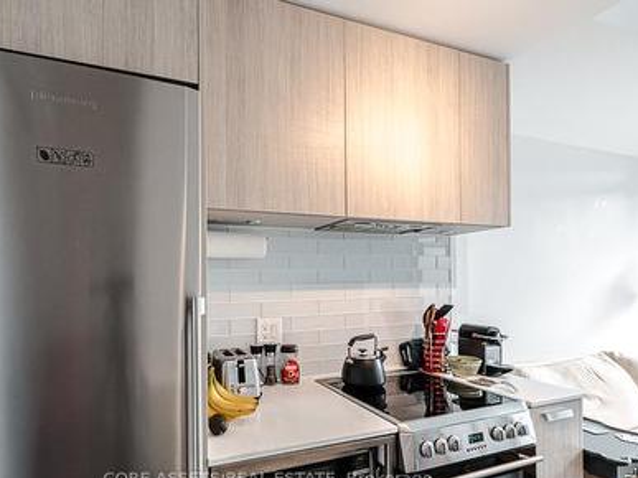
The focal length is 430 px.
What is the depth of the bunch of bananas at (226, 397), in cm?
133.1
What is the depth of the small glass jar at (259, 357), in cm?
182.6
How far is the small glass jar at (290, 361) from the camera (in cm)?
185.5
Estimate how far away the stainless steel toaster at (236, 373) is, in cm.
146.2
